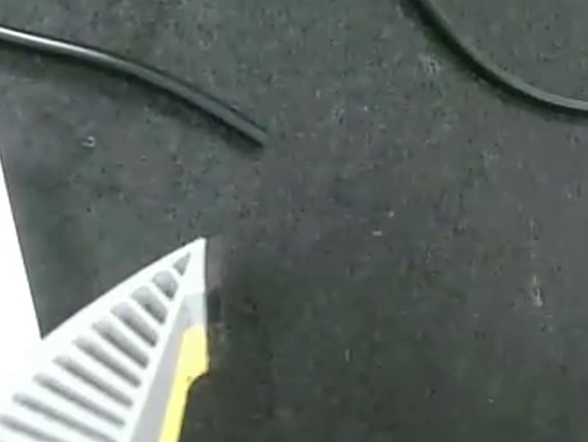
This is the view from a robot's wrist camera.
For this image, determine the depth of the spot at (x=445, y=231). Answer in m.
About 0.207 metres

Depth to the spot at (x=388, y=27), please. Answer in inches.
About 8.2 inches

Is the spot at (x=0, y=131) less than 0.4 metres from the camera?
Yes

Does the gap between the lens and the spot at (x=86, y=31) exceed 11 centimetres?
Yes

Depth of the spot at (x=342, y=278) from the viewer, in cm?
About 19.1 centimetres

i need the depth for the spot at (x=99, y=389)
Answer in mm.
About 103 millimetres

